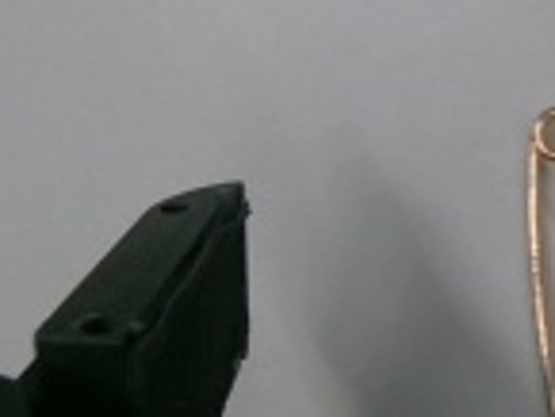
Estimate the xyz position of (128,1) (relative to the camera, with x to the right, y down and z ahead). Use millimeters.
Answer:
(-25, -36, 150)

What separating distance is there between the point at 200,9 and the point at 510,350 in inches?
3.03

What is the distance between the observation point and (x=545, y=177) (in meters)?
0.12

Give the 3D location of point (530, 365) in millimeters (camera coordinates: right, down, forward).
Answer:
(35, 22, 113)

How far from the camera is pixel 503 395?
11.4 centimetres

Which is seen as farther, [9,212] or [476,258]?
[9,212]

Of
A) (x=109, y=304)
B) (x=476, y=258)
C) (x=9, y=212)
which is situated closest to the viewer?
(x=109, y=304)

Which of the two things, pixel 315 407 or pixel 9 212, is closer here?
pixel 315 407

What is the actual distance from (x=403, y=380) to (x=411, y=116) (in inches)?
1.57

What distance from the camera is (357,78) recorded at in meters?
0.13

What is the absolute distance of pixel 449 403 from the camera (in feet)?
0.38

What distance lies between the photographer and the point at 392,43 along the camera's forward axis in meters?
0.13

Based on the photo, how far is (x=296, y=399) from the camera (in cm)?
12.4

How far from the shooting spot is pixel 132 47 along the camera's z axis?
0.15 m

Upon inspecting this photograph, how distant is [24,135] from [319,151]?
0.176 ft

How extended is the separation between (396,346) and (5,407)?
6.5 cm

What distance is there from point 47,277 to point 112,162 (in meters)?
0.02

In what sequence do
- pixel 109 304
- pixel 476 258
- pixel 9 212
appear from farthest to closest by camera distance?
1. pixel 9 212
2. pixel 476 258
3. pixel 109 304

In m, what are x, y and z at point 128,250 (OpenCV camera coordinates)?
(-0.014, 0.004, 0.084)

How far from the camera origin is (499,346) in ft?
0.38

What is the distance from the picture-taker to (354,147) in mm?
130

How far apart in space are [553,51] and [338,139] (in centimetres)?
3.6
